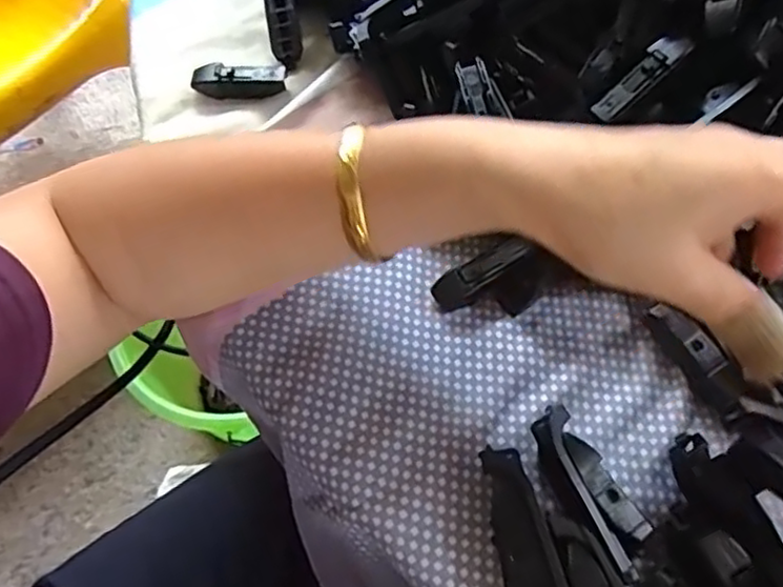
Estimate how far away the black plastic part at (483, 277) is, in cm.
32.4
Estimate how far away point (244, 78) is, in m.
0.379
